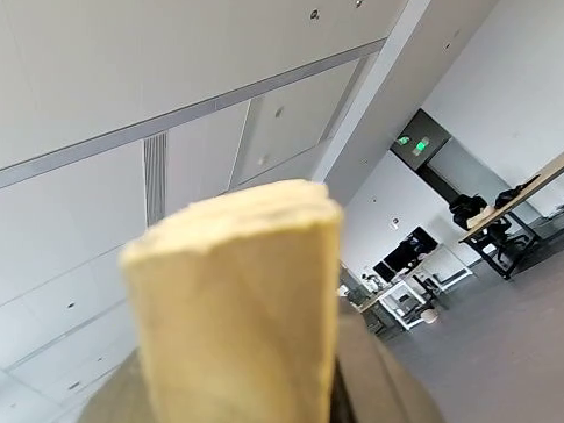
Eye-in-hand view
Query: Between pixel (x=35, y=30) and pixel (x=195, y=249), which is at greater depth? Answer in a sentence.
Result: As for pixel (x=35, y=30) and pixel (x=195, y=249), the farther away is pixel (x=35, y=30).
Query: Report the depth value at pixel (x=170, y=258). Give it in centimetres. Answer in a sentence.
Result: Looking through the camera, pixel (x=170, y=258) is about 5.4 centimeters away.
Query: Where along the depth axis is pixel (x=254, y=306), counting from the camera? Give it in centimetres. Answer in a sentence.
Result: Relative to the camera, pixel (x=254, y=306) sits at a depth of 5.5 centimeters.
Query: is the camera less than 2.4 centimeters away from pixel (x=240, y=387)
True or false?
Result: False
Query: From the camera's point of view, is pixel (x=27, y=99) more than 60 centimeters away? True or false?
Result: True
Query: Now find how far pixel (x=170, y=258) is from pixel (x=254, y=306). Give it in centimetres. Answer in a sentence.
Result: Between pixel (x=254, y=306) and pixel (x=170, y=258), the distance is 1.5 centimeters.
